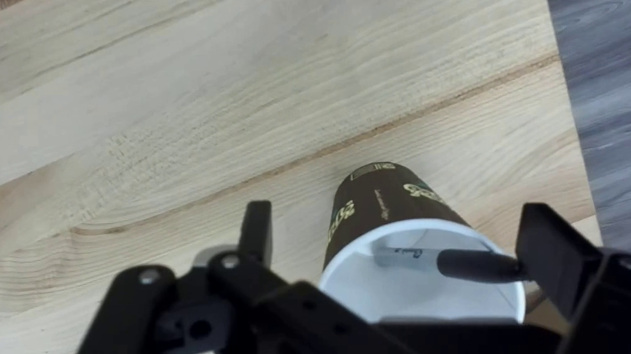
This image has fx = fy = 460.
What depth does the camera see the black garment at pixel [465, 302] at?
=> I don't see a black garment.
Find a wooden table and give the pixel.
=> [207, 70]
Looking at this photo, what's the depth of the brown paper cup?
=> It's about 21.3 cm away.
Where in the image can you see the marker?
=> [473, 265]
